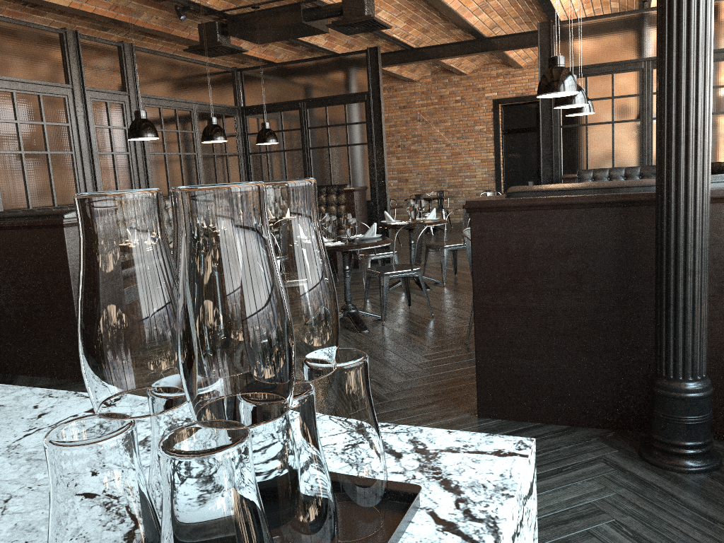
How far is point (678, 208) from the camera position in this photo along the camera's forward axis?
8.27 ft

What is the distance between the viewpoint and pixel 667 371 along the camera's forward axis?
104 inches

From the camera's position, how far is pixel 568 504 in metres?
2.44

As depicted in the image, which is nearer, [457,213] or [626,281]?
[626,281]

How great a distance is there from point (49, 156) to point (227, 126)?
132 inches

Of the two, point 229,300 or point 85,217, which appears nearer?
point 229,300

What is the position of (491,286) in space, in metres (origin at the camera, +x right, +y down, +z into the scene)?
(0.66, 0.08, 3.20)

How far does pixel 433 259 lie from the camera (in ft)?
30.7

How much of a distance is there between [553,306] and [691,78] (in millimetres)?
1183

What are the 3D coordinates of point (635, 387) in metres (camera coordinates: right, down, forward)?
(1.31, 0.56, 3.00)

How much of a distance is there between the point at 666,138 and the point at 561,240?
69cm

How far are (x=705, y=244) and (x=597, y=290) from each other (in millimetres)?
570

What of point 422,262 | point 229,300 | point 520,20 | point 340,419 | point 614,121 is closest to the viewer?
point 229,300

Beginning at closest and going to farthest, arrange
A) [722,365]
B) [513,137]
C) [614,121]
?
[722,365]
[614,121]
[513,137]

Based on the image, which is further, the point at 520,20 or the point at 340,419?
the point at 520,20

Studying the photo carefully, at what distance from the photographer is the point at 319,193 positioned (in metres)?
9.14

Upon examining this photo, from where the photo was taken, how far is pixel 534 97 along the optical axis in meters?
14.3

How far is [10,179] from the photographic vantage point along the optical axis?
621 cm

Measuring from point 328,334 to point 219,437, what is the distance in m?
0.17

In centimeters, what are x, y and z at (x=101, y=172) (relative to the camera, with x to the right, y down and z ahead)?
(-302, -115, 727)

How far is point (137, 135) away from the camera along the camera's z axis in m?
5.73

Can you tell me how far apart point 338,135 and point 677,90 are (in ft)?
23.4

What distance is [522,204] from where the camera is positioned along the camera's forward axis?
304 cm
